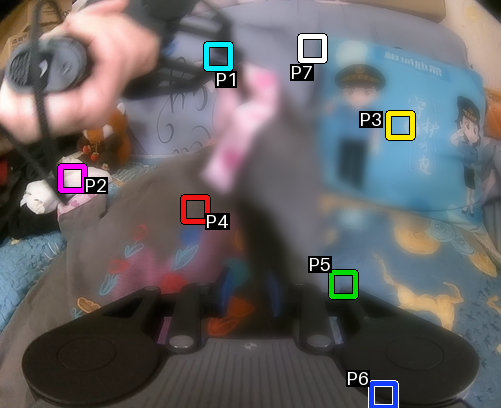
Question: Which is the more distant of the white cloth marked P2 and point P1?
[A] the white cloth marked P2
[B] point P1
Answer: A

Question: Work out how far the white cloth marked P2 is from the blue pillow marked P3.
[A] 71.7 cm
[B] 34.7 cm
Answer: A

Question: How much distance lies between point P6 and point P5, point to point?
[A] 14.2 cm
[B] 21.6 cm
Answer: B

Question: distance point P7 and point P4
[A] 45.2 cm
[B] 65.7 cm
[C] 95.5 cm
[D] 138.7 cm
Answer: A

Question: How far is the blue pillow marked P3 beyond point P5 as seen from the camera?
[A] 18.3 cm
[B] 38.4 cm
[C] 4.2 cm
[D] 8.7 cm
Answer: D

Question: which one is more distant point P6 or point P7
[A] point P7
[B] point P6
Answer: A

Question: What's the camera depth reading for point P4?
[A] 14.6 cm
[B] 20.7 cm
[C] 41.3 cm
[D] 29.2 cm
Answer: D

